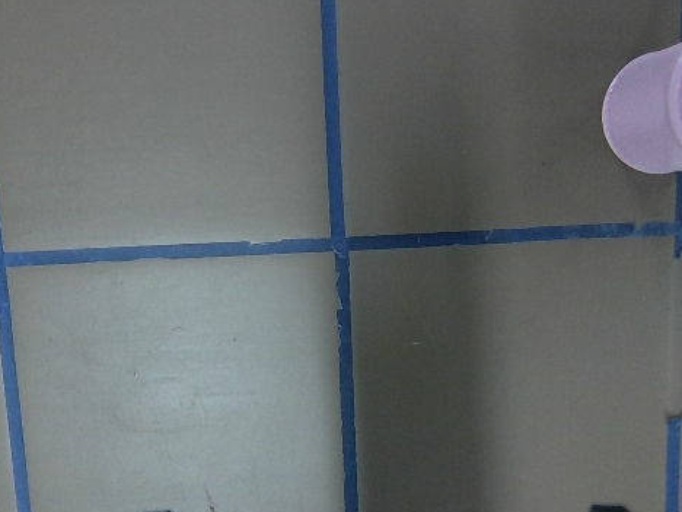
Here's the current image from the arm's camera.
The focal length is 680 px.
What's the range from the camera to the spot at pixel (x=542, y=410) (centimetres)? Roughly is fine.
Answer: The spot at pixel (x=542, y=410) is at a depth of 49 centimetres.
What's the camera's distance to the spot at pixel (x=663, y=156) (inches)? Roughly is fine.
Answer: The spot at pixel (x=663, y=156) is at a depth of 16 inches.
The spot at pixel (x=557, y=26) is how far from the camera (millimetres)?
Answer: Along the camera's viewing axis, the spot at pixel (x=557, y=26) is 467 millimetres out.
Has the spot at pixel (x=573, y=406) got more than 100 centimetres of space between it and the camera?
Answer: no
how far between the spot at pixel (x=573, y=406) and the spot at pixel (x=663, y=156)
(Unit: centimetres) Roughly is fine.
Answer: The distance of the spot at pixel (x=573, y=406) from the spot at pixel (x=663, y=156) is about 19 centimetres.
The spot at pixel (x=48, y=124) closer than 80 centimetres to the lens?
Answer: yes
